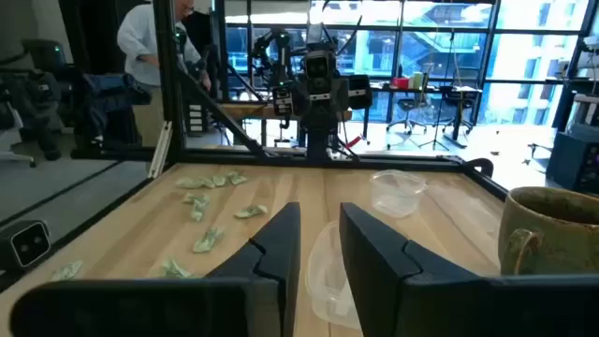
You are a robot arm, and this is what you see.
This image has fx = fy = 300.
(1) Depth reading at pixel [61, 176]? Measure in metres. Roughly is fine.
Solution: From the viewpoint of this photo, pixel [61, 176] is 2.8 metres away.
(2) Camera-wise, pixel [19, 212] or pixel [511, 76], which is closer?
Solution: Between pixel [511, 76] and pixel [19, 212], the nearer to the camera turns out to be pixel [19, 212].
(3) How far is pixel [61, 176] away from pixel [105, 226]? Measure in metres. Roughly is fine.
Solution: The real-world distance between pixel [61, 176] and pixel [105, 226] is approximately 2.9 metres.
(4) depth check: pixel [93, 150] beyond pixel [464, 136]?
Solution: Nope
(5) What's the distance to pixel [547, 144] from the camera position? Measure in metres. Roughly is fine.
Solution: The range from the camera to pixel [547, 144] is 3.7 metres.
